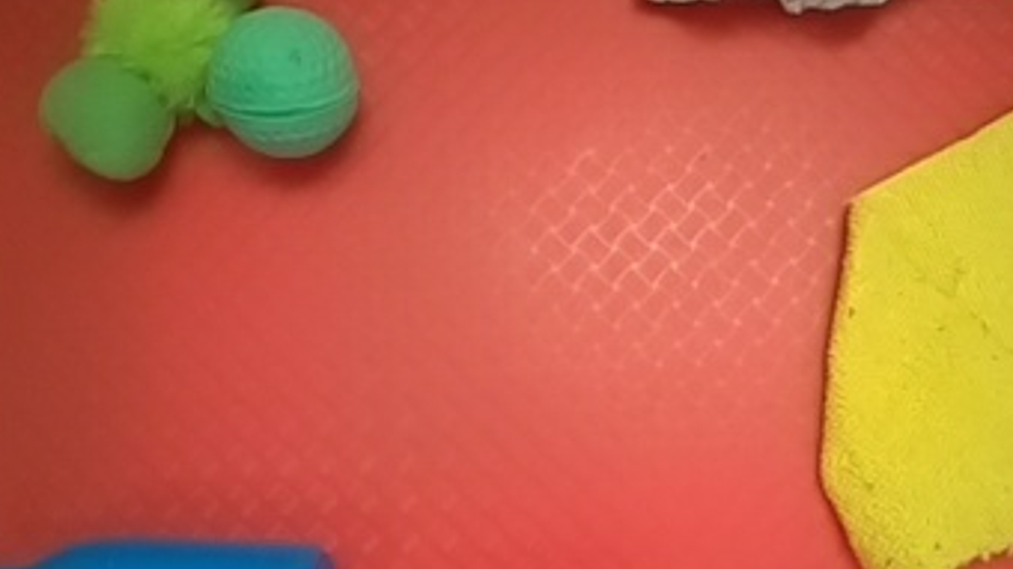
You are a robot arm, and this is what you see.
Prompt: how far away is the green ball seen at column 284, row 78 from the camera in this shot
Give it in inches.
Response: 10.0 inches

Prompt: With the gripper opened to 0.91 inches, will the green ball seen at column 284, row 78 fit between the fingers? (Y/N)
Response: N

